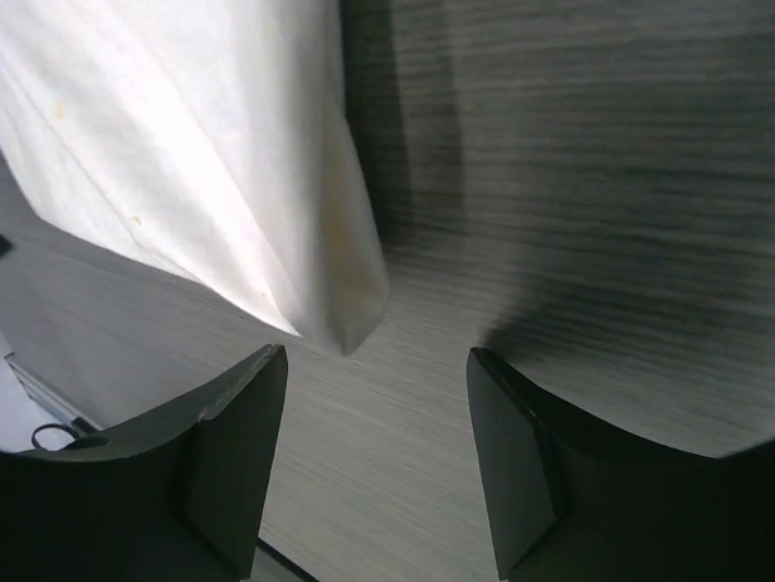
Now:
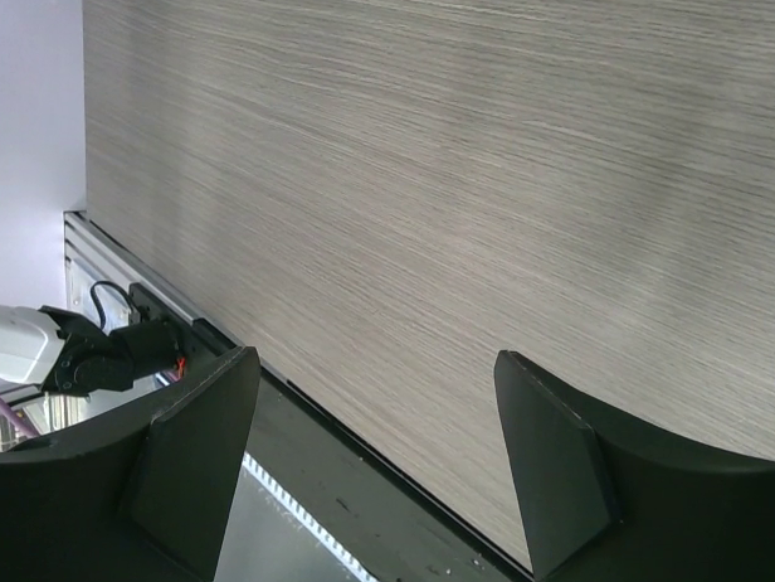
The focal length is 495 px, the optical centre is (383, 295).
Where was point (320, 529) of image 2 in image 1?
out of view
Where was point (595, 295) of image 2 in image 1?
[409, 429]
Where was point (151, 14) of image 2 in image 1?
out of view
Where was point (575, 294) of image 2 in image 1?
[389, 427]
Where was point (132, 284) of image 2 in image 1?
[75, 419]
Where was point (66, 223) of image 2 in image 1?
[11, 367]
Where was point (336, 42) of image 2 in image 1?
hidden
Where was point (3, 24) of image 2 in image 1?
out of view
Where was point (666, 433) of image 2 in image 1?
on the gripper
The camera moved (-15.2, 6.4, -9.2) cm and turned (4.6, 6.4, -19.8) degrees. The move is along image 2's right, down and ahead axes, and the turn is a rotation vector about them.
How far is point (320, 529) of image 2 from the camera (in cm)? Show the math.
Match in image 1: out of view, so can't triangulate
Estimated depth: about 48.8 cm
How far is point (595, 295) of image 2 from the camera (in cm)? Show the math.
Match in image 1: (409, 429)
Lens distortion: small
Corrected for the turn = (409, 429) rotated by (-4.6, -6.4, 19.8) degrees = (299, 464)
Parallax in x = 299 - 595 = -296 px
Pixels from centre = 299 - 383 = -84 px
Depth = (focal length * move right - pixels from centre * move ahead) / parallax = (495 * (-15.2) - (-84) * (-9.2)) / (-296) = (-7524 - 772.8) / (-296) = -8296.8 / (-296) = 28.0 cm
